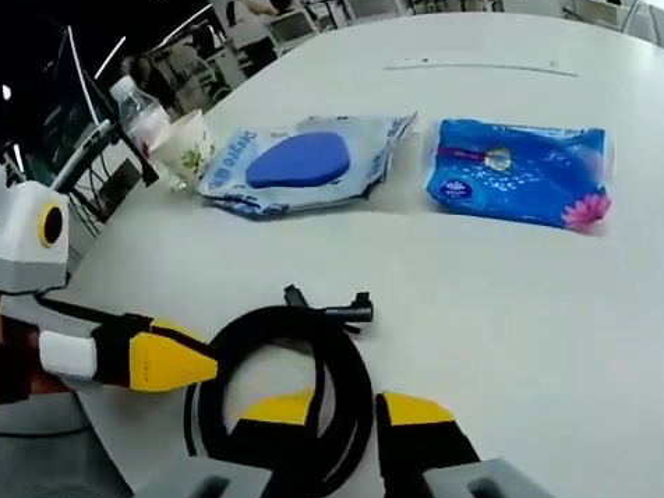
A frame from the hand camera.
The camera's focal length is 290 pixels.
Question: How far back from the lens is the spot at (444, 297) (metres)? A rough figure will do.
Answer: Approximately 0.14 metres.

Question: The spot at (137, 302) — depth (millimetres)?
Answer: The spot at (137, 302) sits about 244 millimetres away.

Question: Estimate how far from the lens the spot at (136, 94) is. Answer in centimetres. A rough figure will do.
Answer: About 27 centimetres from the camera.

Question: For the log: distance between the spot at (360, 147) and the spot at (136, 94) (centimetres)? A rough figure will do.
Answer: Approximately 29 centimetres.

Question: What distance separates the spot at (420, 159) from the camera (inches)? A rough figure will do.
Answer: Estimated at 9 inches.

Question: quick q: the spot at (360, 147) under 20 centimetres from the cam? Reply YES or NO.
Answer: NO

